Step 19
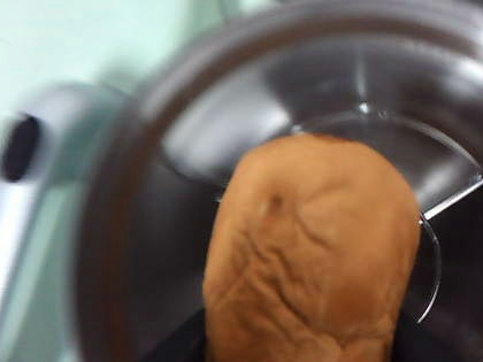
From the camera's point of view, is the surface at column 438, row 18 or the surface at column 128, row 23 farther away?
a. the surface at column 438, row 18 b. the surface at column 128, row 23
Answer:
b
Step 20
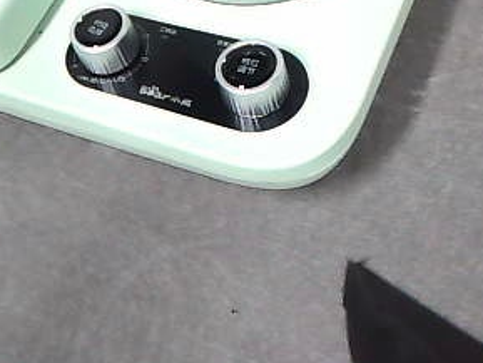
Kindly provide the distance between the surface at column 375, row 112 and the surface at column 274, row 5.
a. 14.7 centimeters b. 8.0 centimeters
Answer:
b
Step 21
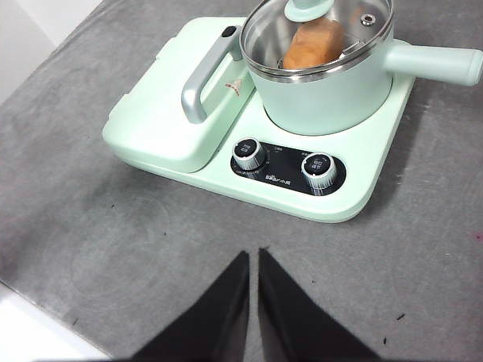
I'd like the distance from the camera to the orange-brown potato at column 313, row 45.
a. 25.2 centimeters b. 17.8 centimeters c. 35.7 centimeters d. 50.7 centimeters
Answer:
c
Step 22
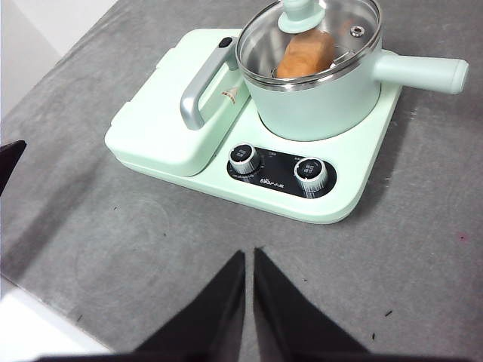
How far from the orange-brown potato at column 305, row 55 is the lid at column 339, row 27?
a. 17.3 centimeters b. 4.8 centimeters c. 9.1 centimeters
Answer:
b
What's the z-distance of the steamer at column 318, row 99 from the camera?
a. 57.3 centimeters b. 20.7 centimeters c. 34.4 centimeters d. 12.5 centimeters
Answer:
c
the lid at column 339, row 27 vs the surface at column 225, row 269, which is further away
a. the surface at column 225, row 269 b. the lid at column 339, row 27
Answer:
b
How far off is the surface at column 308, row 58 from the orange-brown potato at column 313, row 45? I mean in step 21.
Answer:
1.5 centimeters
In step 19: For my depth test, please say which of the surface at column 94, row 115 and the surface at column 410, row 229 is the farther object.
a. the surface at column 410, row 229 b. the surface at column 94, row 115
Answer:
b
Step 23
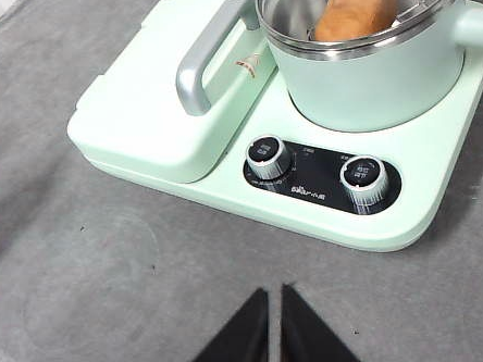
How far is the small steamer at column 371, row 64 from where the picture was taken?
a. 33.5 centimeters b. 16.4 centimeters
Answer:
a
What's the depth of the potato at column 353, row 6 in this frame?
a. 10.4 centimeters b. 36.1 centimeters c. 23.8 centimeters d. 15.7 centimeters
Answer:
b
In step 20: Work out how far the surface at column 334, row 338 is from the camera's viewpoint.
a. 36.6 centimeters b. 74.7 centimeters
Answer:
a
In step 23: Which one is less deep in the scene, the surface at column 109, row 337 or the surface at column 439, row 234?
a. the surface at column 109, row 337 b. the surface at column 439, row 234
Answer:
b
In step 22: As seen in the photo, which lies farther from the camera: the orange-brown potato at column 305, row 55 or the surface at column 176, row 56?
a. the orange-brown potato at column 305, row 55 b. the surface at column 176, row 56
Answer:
b
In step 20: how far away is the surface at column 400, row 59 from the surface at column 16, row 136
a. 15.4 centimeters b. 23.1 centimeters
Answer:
b
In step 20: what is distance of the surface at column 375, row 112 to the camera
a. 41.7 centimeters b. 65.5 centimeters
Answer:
a
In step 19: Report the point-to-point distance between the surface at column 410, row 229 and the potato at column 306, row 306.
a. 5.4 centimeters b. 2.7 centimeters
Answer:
b
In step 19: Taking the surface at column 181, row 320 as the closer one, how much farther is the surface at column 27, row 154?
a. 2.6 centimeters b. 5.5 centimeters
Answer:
a
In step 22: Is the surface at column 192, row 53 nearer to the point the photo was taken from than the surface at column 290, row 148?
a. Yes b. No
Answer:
b
